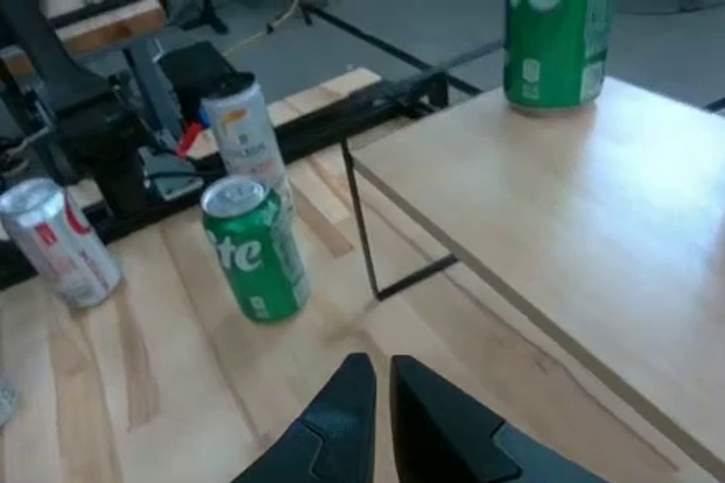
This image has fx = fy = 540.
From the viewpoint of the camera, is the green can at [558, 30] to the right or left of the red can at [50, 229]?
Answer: right
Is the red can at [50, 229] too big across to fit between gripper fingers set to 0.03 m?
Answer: Yes
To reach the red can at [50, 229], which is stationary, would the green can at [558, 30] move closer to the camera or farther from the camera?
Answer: farther
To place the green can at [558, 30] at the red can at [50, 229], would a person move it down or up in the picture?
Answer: down
